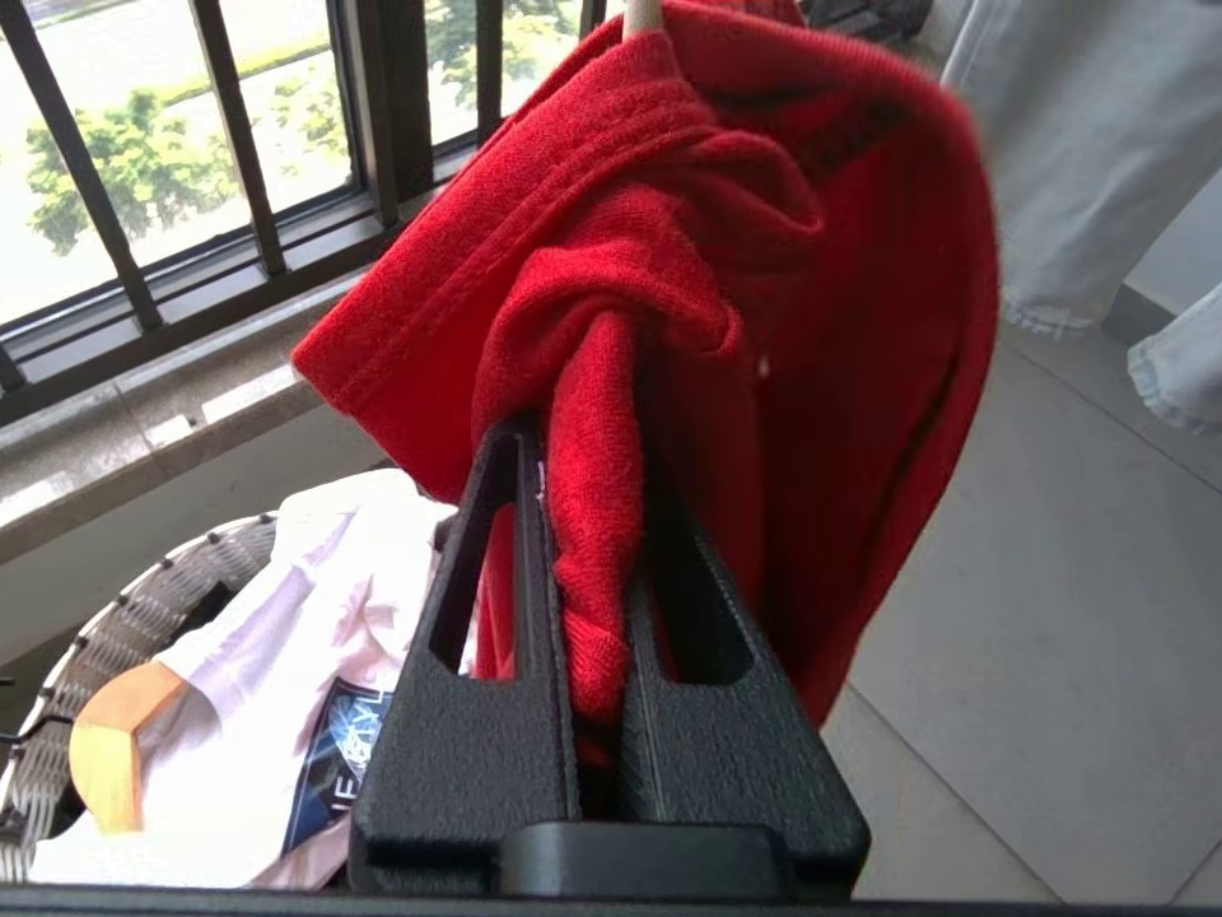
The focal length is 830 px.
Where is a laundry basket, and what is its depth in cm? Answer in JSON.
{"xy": [131, 628], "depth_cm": 62.6}
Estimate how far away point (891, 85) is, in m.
0.13
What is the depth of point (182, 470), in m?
0.79
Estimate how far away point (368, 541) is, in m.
0.63
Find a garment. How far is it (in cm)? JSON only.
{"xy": [703, 243], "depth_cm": 13.0}
